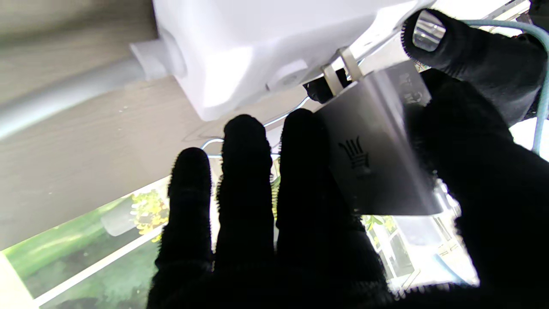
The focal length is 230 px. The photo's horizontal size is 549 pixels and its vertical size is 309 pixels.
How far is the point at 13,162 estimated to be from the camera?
114 mm

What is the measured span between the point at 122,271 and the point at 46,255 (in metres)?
0.110

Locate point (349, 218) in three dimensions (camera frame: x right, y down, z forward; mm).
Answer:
(30, 28, 101)

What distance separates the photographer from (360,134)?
0.272 ft

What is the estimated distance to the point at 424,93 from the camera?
7.8 centimetres

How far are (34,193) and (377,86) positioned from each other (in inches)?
9.38

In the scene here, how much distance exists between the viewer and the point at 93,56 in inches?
3.07

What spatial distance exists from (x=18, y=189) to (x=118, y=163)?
0.215 ft

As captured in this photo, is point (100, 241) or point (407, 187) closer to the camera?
point (407, 187)

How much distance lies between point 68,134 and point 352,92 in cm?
13.7

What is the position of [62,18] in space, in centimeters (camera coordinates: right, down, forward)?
(-5.7, -3.5, 6.0)

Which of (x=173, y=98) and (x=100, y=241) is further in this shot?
(x=100, y=241)

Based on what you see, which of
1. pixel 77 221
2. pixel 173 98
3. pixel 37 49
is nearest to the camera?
pixel 37 49

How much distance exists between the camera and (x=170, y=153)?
27.2 cm

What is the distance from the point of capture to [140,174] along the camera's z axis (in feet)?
0.968

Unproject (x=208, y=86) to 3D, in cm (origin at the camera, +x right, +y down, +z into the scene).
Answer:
(-2.1, -1.9, 6.9)

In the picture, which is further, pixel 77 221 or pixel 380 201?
pixel 77 221

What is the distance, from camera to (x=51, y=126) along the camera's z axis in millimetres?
103

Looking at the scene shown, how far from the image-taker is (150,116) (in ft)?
0.487

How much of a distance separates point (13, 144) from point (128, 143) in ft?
0.237

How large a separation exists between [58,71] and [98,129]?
0.201 feet

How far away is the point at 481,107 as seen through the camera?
0.206 ft

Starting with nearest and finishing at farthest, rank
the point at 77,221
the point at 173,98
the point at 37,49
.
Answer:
the point at 37,49 → the point at 173,98 → the point at 77,221
